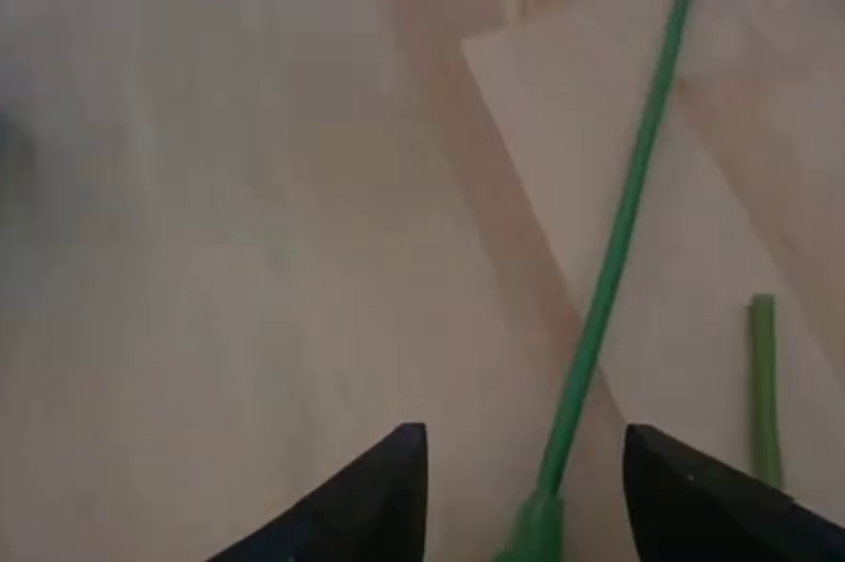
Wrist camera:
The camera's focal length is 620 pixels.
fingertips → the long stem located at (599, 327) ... 4.2 cm
